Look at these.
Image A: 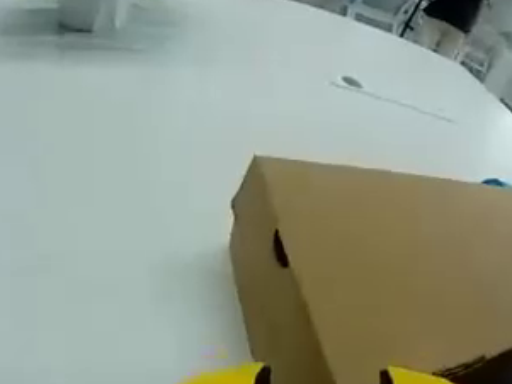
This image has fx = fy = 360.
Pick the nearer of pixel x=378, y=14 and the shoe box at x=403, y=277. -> The shoe box at x=403, y=277
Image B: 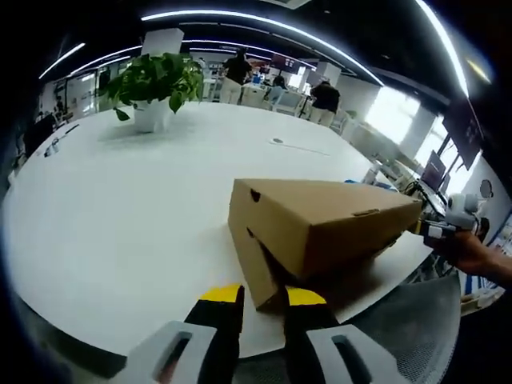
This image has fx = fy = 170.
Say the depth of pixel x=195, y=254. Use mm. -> 223mm
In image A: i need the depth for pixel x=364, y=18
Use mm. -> 2333mm
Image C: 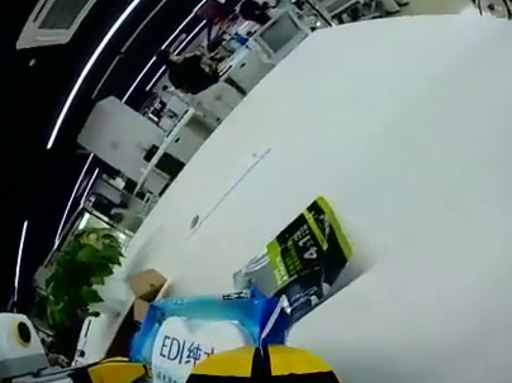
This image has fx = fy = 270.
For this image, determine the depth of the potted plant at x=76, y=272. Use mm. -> 645mm
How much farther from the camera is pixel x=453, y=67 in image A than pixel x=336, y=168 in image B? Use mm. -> 469mm
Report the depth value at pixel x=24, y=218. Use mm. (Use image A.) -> 247mm
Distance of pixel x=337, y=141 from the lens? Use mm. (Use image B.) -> 929mm
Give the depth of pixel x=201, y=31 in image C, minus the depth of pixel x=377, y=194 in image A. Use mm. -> 5066mm
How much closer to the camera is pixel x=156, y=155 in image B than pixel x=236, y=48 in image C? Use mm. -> 4792mm
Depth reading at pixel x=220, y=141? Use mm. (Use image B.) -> 491mm
